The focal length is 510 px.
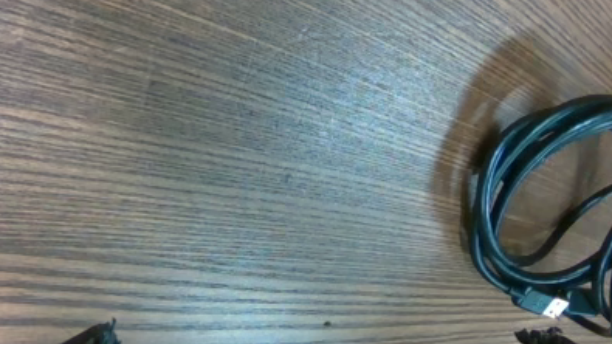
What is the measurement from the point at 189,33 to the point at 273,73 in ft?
0.093

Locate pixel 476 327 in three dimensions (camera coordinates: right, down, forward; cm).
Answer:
(10.0, 9.2, 28.8)

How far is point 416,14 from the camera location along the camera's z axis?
17.2cm

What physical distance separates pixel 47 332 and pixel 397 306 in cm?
14.9

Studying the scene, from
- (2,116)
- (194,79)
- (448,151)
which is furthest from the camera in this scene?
(448,151)

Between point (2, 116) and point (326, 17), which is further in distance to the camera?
point (326, 17)

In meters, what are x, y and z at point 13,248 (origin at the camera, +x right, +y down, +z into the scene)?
(-0.076, 0.020, 0.135)

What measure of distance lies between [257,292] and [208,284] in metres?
0.021

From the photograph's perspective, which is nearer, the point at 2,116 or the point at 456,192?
the point at 2,116

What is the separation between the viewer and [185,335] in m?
0.176

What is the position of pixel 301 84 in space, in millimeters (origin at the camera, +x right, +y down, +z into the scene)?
(-1, -28, 160)

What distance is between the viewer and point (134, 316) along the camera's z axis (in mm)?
162

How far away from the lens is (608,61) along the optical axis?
24.9 centimetres

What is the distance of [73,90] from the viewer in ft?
0.416

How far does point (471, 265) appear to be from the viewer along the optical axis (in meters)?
0.257

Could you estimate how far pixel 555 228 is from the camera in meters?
0.291

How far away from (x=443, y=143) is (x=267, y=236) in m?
0.084

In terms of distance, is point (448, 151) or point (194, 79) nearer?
point (194, 79)

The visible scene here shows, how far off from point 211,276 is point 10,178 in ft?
0.227

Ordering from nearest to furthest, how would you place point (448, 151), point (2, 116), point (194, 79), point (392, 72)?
point (2, 116), point (194, 79), point (392, 72), point (448, 151)

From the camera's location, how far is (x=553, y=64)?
8.86 inches

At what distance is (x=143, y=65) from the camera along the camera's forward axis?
0.133 m

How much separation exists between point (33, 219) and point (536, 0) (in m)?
0.197
